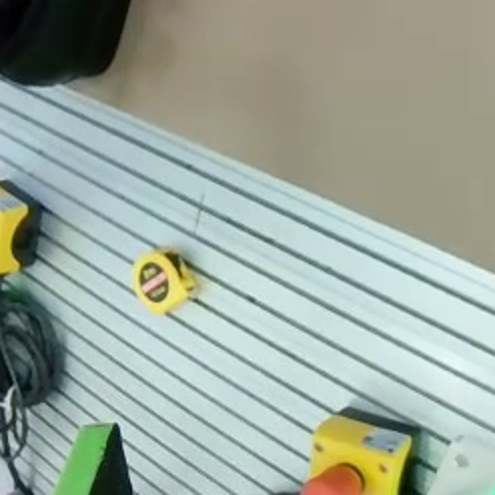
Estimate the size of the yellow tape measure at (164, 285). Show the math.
Physical size ≈ 5.8 cm
Opposite edges: (145, 254), (177, 305)
Size in the image = √((177 − 145)² + (305 − 254)²) = 60 px
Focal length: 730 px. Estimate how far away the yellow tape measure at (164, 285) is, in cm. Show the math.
Depth = focal length × physical size / size in the image = 730 × 5.8 / 60 = 70.6 cm
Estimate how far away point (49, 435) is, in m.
0.86
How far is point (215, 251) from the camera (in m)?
0.66
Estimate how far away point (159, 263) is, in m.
0.67
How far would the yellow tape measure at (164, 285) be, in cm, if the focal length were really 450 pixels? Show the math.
Depth = focal length × physical size / size in the image = 450 × 5.8 / 60 = 43.5 cm
